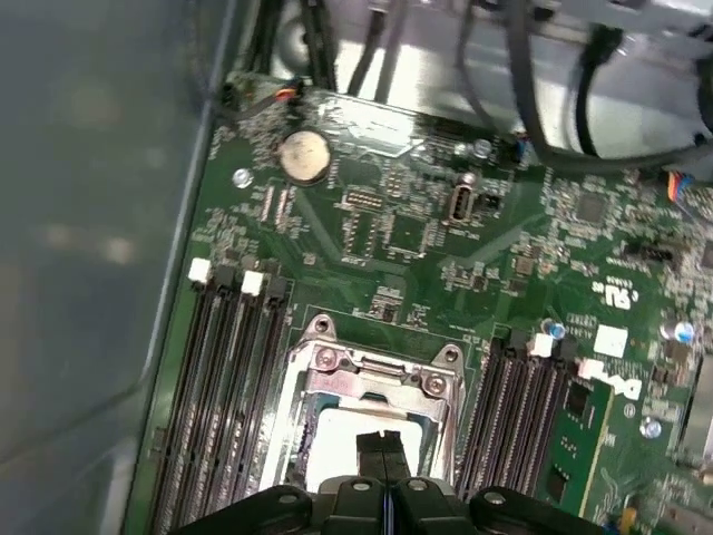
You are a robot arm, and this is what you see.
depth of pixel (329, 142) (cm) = 18.4
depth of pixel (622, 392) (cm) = 19.0
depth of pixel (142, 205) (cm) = 14.6
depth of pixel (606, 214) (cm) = 18.8
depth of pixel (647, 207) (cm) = 18.8
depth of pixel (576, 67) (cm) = 19.8
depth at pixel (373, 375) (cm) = 18.1
